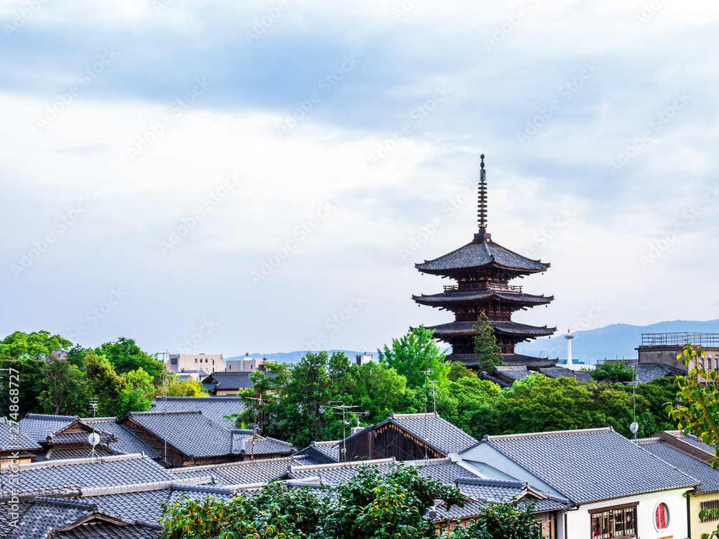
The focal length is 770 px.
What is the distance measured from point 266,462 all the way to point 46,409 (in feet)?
91.6

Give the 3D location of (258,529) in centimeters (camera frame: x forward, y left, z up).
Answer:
(973, 128, -329)

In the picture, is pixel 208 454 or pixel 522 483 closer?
pixel 522 483

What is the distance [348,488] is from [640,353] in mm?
52072

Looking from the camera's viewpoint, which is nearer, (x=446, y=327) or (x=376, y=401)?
(x=376, y=401)

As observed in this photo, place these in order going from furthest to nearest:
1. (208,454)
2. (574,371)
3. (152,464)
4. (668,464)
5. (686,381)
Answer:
(574,371), (208,454), (668,464), (152,464), (686,381)

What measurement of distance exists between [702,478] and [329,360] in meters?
18.6

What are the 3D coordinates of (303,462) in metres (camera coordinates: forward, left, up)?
(31.83, 2.33, -7.99)

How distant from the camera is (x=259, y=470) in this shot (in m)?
28.7

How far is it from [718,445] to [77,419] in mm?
32908

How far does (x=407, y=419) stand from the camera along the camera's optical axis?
31.3 metres

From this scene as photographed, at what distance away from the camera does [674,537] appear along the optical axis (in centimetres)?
2724

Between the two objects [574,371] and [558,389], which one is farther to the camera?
[574,371]

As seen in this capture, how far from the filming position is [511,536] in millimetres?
10883

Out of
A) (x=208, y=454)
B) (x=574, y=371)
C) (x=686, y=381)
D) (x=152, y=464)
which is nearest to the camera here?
(x=686, y=381)

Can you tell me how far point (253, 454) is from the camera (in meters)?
35.5

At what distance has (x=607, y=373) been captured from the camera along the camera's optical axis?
4791cm

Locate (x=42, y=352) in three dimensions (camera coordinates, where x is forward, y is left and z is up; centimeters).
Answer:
(6314, 2596, -679)

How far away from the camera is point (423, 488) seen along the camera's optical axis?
1118 cm

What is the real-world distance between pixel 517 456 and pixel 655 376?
30414 mm

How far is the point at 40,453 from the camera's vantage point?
3437 cm

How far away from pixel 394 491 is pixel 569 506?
618 inches

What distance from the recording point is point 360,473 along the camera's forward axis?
11125 millimetres
